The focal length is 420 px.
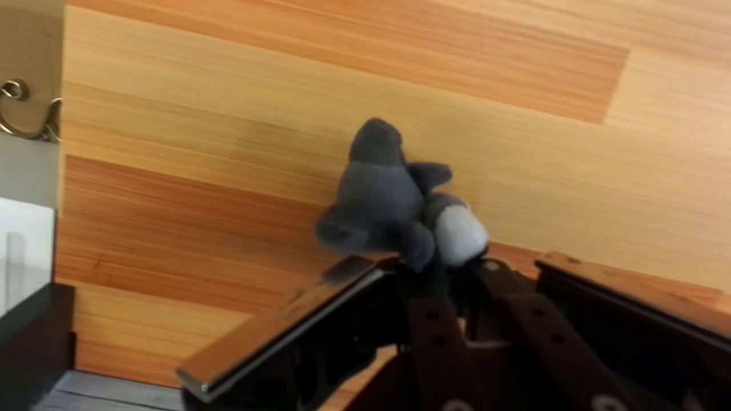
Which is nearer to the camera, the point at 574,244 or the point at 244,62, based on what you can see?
the point at 244,62

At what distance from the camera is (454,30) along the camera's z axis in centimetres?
16.3

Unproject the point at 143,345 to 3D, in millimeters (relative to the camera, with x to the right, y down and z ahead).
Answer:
(-109, 67, 204)

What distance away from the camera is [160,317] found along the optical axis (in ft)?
0.65

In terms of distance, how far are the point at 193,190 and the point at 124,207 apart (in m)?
0.03

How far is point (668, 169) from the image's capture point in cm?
17.7

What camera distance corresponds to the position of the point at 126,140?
177 mm

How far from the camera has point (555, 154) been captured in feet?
0.58

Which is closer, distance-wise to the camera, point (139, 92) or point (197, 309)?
point (139, 92)

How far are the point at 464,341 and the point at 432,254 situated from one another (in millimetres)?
46

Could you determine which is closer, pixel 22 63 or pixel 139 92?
pixel 139 92

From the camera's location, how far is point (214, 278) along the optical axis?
0.634 feet

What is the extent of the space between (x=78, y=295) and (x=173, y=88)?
110 mm

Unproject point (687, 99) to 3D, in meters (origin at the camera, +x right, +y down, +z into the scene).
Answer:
(0.129, -0.044, 0.169)

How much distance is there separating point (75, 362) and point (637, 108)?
0.28 meters

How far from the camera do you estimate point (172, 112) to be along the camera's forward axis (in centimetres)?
17.3

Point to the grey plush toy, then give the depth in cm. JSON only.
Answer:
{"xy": [379, 192], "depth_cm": 13.7}

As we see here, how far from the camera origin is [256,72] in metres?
0.17
